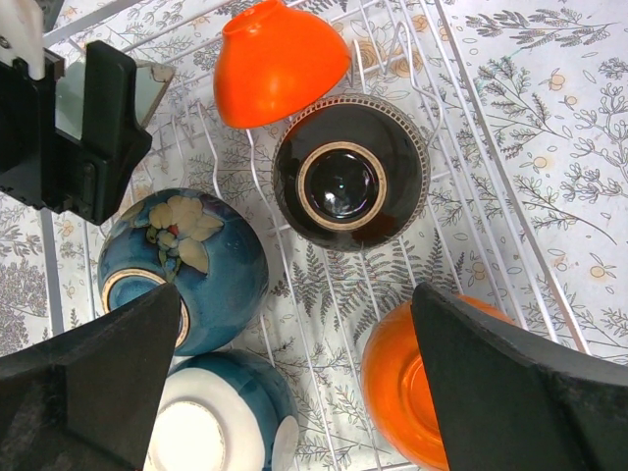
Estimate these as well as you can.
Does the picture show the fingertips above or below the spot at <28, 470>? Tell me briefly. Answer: In the picture, the fingertips are above the spot at <28, 470>.
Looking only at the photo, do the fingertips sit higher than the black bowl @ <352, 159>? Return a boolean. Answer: False.
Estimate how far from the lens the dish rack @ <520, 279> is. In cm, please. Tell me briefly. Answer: 31.2cm or so.
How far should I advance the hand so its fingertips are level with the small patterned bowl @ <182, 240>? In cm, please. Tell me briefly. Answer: 8.5cm forward.
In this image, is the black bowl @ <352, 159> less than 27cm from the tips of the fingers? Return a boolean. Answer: True
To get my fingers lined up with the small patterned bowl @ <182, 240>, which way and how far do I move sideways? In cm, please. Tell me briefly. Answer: It's 7.0cm to the left.
